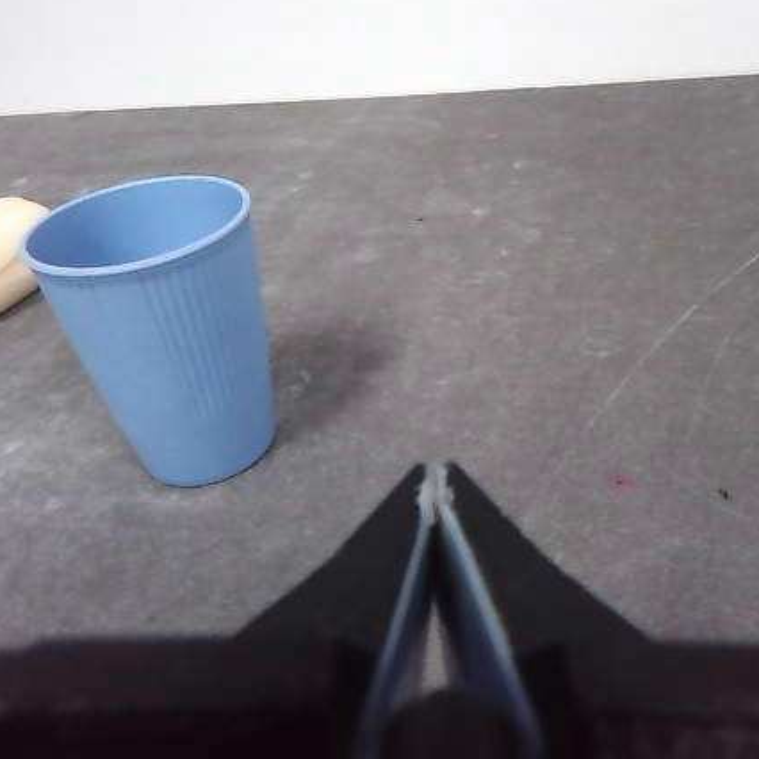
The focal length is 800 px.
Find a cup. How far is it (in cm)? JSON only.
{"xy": [166, 332], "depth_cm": 26.6}
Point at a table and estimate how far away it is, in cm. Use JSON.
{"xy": [710, 350], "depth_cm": 36.3}
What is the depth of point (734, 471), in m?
0.298
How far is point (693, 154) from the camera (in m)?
0.560
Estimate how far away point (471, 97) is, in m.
0.736
